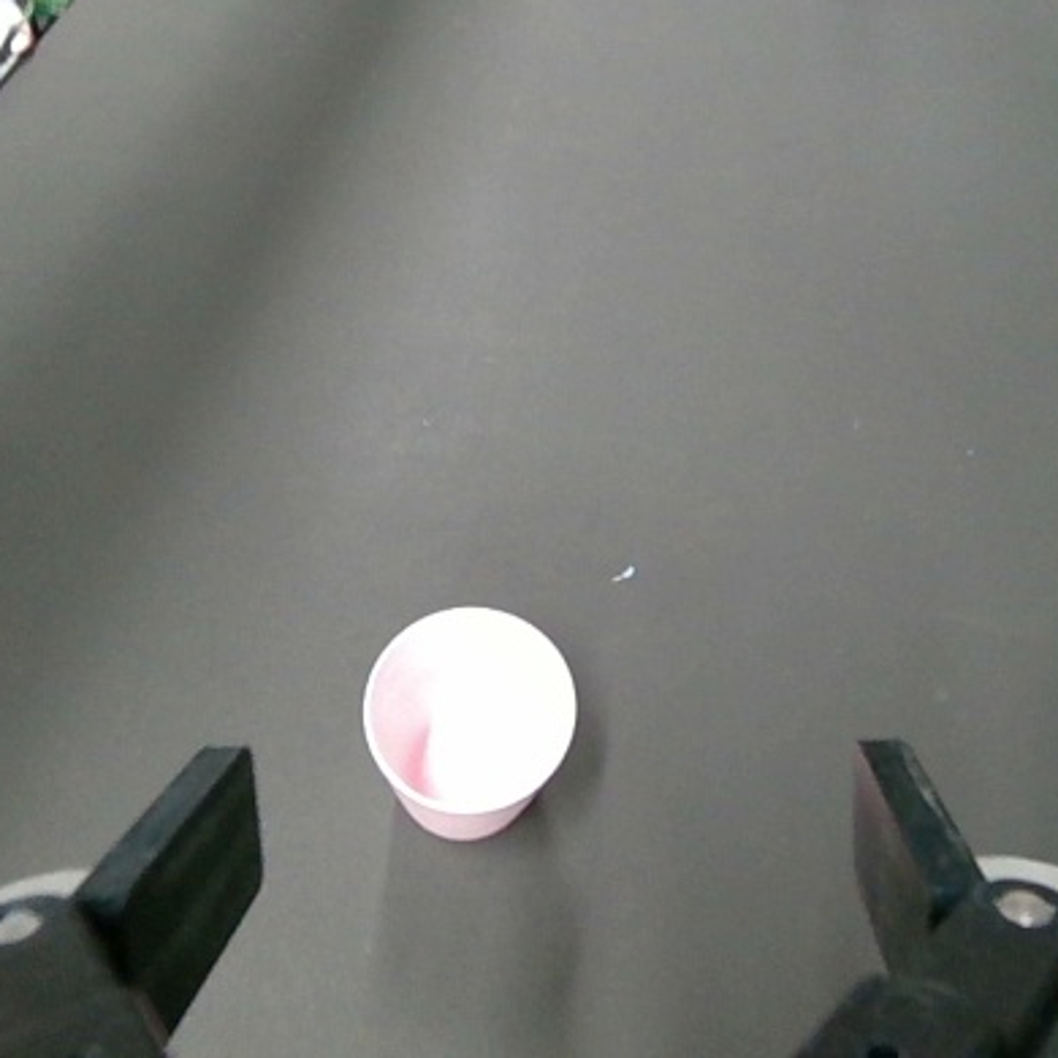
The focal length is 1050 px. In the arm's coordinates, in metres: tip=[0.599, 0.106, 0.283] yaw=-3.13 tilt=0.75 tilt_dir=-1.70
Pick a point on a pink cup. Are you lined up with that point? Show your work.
Pink cup: pixel (470, 693)
Spot straight below the gripper: (510, 1049)
Error right in the picture ≈ -0.024 m
Error up in the picture ≈ 0.125 m
Picture right, in the arm's axes = (cos(yaw), sin(yaw)) = (cos(-3.13), sin(-3.13)) = (-1.000, -0.012)
Picture up, in the arm's axes = (-sin(yaw), cos(yaw)) = (0.012, -1.000)
Move = error right * picture right + error up * picture up = -0.024 * (-1.000, -0.012) + 0.125 * (0.012, -1.000) = (0.026, -0.125) m
Goal = tip + move = (0.599, 0.106) + (0.026, -0.125) = (0.625, -0.019) m
Length of the move = sqrt(0.026^2 + (-0.125)^2) = 0.128 m
Lined up (within 0.02 m)? 0.128 >= 0.02, so no
